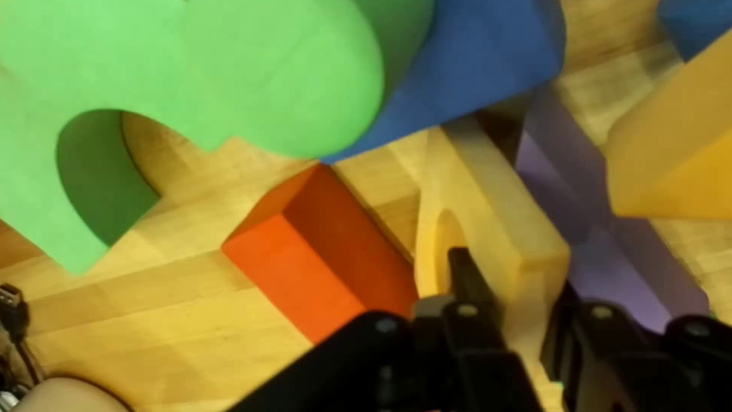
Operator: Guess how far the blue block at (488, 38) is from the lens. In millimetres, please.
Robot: 129 millimetres.
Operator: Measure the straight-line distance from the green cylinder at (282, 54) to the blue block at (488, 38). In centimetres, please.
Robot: 5.4 centimetres.
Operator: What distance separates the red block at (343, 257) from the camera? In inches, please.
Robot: 8.1 inches.
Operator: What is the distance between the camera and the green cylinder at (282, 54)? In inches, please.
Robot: 3.9 inches.
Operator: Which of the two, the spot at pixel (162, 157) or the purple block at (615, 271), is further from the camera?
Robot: The spot at pixel (162, 157).
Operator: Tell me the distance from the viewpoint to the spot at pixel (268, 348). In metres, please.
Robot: 0.306 metres.
